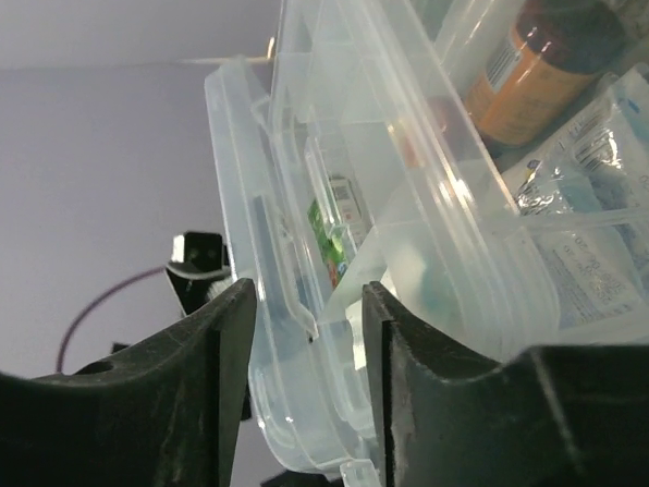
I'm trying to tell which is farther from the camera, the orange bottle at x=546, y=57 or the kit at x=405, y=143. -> My answer is the orange bottle.
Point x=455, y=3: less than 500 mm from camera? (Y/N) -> Y
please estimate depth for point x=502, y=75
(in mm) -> Close to 201 mm.
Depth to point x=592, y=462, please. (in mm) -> It's 29 mm away.
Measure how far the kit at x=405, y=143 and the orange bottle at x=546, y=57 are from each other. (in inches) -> ~4.2 in
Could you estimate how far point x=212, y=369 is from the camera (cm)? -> It's 9.3 cm away.
